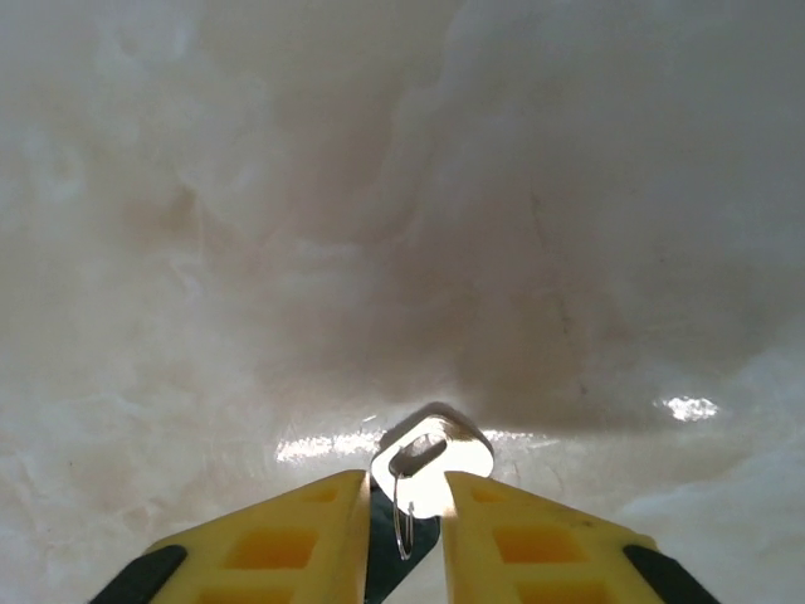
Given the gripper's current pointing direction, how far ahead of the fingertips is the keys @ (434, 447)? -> 1.6 cm
